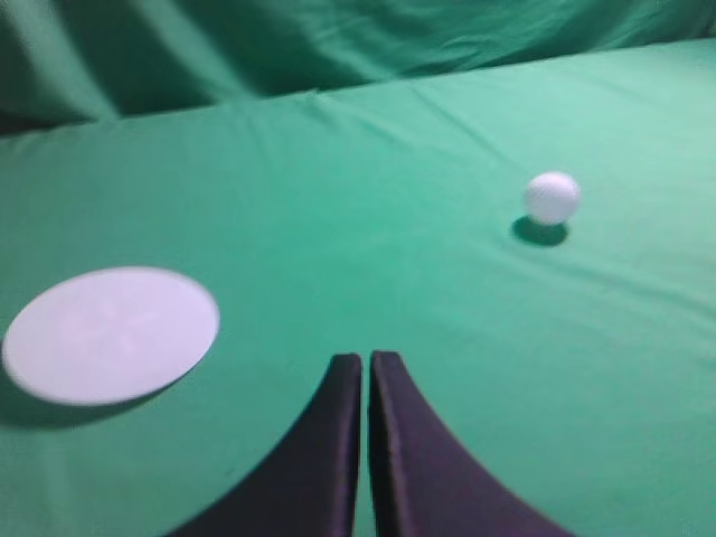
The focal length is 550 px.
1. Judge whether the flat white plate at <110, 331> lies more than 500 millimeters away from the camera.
No.
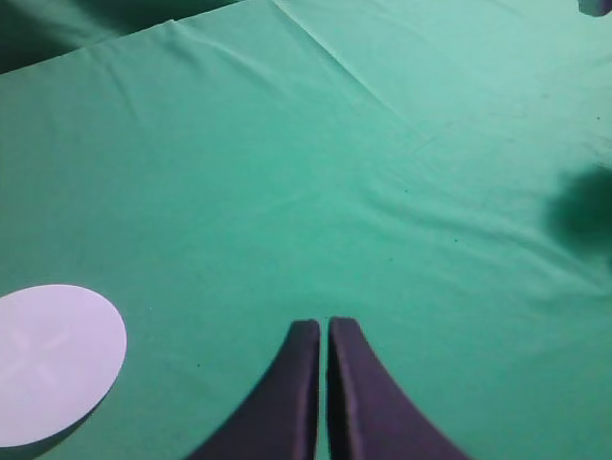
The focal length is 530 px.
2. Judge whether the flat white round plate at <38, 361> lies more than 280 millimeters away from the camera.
Yes.
